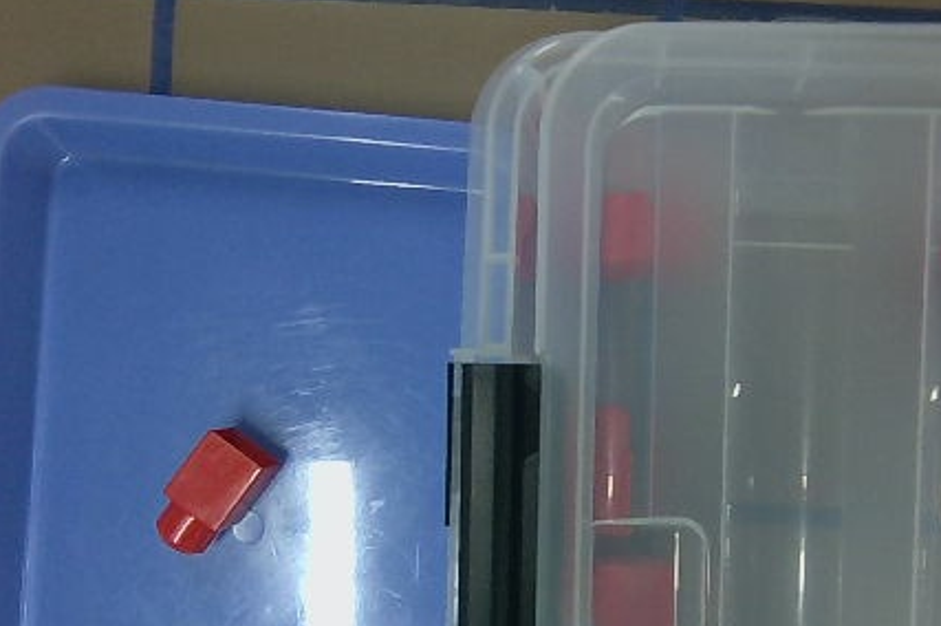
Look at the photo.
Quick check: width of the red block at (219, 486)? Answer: Looks like 3.5 cm.
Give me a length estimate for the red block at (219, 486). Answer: close to 6.1 cm
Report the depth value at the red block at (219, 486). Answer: The depth is 45.9 cm.
